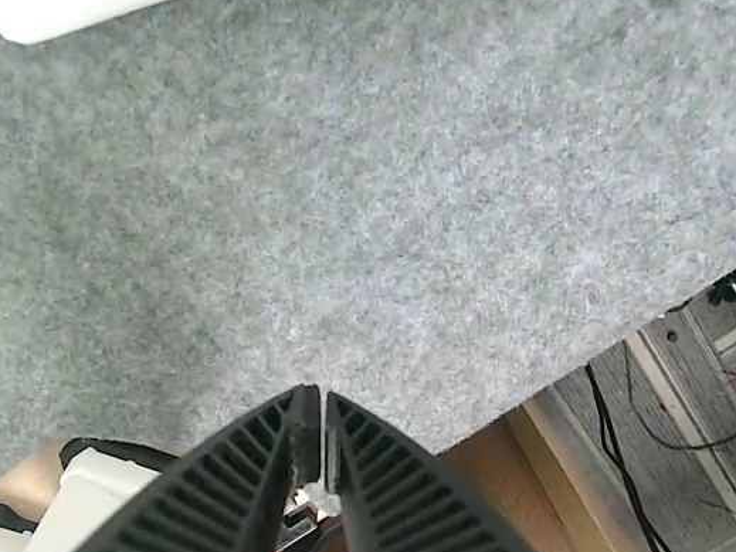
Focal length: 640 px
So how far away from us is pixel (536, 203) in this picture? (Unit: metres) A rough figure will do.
0.23m
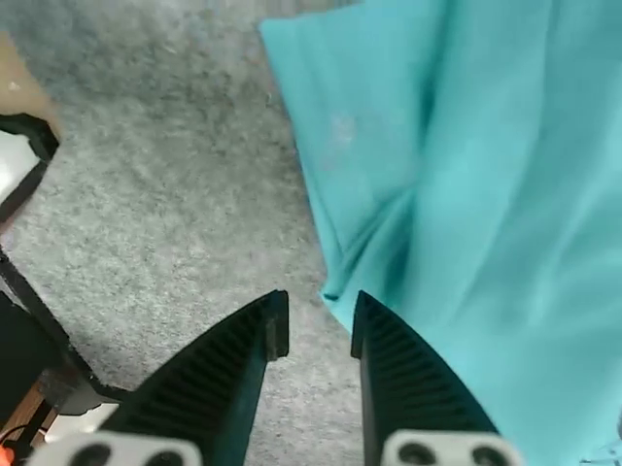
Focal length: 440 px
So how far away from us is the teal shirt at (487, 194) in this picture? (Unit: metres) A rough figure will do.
0.14m
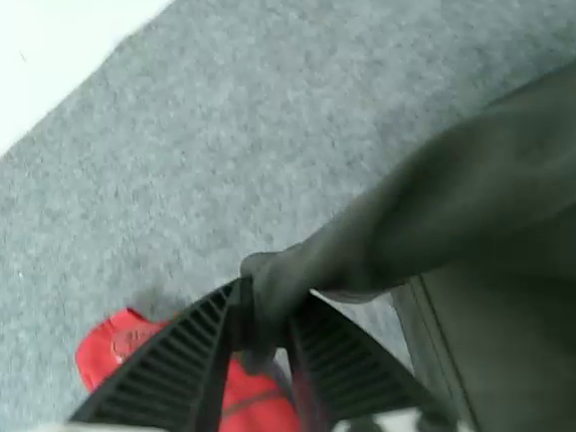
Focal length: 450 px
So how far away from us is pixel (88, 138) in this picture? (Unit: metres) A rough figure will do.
0.40m
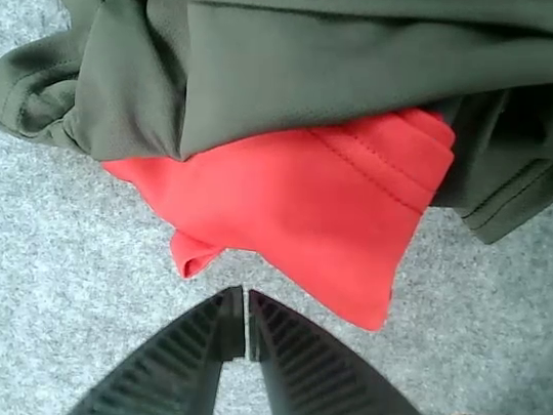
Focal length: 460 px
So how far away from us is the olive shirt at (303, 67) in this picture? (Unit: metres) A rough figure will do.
0.13m
